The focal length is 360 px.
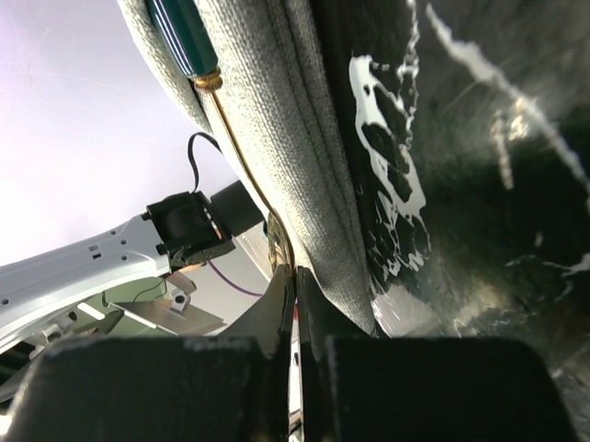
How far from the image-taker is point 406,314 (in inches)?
6.22

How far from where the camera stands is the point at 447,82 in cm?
5.2

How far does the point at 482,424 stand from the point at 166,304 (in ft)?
3.33

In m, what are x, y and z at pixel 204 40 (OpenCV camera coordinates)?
(-0.020, -0.038, 0.074)

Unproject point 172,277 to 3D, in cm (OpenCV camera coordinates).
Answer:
(-32.4, 13.6, 92.9)

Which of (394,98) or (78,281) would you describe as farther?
(78,281)

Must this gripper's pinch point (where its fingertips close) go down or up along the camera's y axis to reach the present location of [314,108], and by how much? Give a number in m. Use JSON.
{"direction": "up", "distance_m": 0.047}

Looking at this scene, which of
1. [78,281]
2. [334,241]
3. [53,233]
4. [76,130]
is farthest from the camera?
[53,233]

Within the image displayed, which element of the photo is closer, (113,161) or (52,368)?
(52,368)

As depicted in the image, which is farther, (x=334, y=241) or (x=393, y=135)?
(x=334, y=241)

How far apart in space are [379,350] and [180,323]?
36.64 inches

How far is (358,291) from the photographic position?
137 mm

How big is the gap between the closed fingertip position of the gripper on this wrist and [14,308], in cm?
33.7

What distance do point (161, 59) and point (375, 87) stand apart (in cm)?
5.3

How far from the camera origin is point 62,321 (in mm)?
835

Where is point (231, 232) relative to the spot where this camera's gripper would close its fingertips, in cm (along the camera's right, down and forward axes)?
(-8.2, -1.0, 30.3)

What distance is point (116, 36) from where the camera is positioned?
546 millimetres

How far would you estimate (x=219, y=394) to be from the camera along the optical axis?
3.1 centimetres

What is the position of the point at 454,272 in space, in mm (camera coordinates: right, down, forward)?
(38, 11, 87)

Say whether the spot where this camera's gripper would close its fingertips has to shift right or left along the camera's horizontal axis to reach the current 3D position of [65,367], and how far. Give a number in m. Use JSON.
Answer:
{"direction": "left", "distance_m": 0.019}

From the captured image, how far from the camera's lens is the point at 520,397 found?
30mm

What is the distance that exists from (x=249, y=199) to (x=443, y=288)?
363 millimetres

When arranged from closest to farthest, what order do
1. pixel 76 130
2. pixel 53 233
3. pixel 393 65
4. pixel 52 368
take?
pixel 52 368 < pixel 393 65 < pixel 76 130 < pixel 53 233

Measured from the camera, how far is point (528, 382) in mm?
31

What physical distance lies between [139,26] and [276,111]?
0.120 ft

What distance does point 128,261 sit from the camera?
15.17 inches

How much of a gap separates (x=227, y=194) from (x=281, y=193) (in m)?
0.36
